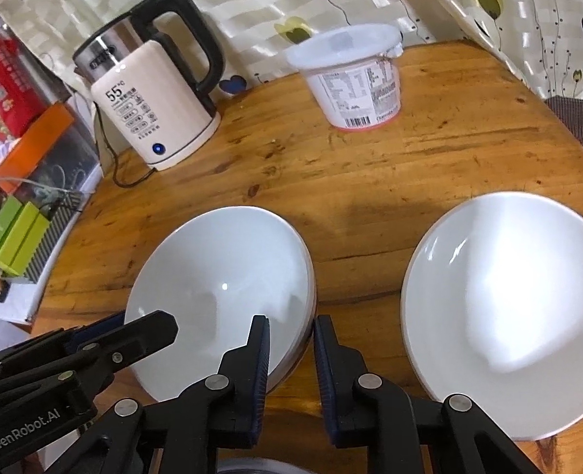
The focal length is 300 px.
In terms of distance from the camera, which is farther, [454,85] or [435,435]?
[454,85]

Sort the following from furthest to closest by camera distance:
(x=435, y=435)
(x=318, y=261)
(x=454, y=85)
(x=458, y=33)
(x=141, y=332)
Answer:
1. (x=458, y=33)
2. (x=454, y=85)
3. (x=318, y=261)
4. (x=141, y=332)
5. (x=435, y=435)

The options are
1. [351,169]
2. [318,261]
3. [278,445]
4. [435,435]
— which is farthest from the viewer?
[351,169]

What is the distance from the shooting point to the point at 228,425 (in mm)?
64

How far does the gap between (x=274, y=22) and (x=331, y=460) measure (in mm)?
565

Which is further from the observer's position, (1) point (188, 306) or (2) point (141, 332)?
(1) point (188, 306)

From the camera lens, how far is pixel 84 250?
0.390m

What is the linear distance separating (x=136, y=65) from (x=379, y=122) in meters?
0.311

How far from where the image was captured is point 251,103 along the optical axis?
440 mm

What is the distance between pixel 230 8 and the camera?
36.6cm

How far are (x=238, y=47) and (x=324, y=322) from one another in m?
0.459

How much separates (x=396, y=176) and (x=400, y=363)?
0.495 ft

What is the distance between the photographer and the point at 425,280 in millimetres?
117

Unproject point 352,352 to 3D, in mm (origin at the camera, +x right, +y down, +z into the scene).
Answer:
(21, 39, 94)

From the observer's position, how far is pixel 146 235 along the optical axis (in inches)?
13.07

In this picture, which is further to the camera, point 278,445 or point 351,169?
point 351,169

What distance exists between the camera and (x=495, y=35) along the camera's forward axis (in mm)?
350

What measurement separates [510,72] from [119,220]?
59.2cm

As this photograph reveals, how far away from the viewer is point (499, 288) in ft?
0.415

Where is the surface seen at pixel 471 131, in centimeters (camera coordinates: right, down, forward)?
(17.0, -10.1, 23.2)

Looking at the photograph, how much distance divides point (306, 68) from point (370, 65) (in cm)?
5.8

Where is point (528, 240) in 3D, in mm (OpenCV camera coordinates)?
(118, 0, 113)

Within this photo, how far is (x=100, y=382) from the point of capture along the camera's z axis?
93mm
